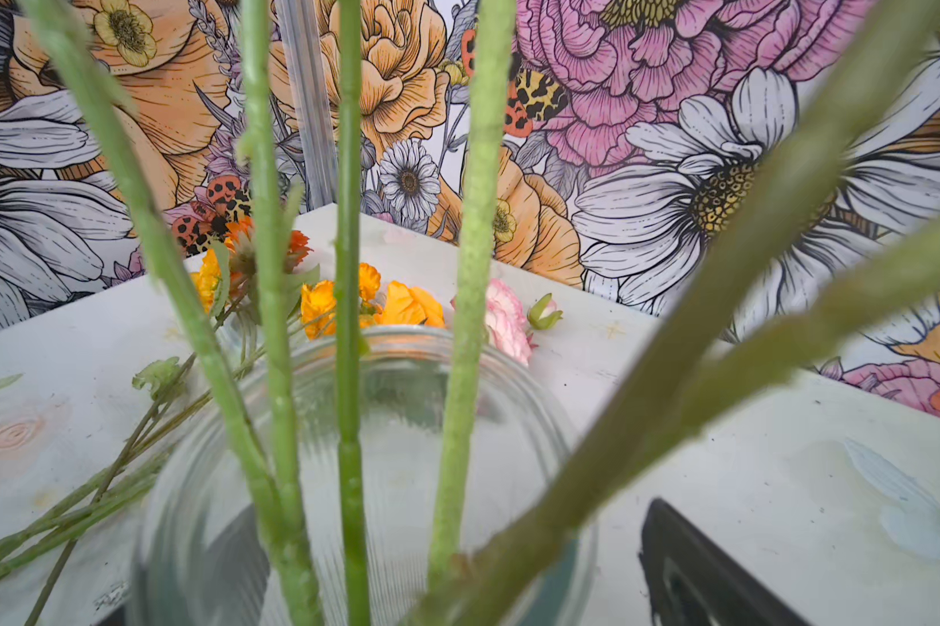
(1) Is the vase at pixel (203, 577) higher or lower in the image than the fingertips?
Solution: The vase at pixel (203, 577) is lower in the image.
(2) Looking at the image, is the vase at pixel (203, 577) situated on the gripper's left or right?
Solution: Left, no doubt.
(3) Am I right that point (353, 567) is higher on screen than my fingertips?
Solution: No.
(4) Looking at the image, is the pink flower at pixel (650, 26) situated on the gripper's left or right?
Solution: Right, no doubt.
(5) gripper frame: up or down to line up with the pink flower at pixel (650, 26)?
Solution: Move up.
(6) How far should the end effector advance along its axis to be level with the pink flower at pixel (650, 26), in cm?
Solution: Close to 36.3 cm.
